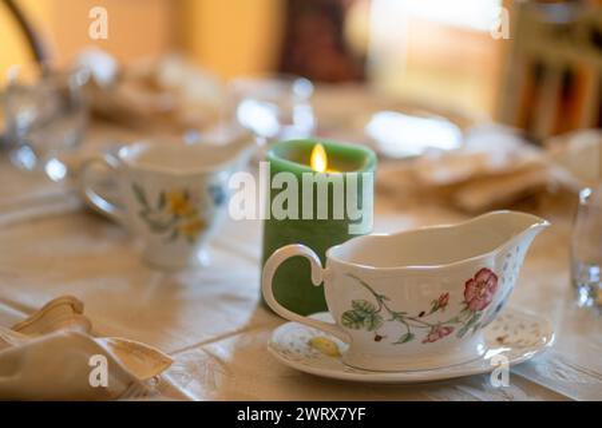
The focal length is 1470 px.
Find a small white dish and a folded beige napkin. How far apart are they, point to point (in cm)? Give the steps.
Small white dish: at (498, 341), depth ≈ 120.3 cm
Folded beige napkin: at (474, 171), depth ≈ 160.5 cm
Offset across the image ≈ 15.3 cm
Depth offset = 160.5 - 120.3 = 40.2 cm
Straight-line distance = √(offset across the image² + depth offset²) = √(15.3² + 40.2²) = 43.0 cm
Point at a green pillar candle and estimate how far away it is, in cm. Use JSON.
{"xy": [315, 211], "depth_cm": 122.8}
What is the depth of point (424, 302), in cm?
112.7
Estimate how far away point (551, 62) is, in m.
2.015
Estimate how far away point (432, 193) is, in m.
1.615
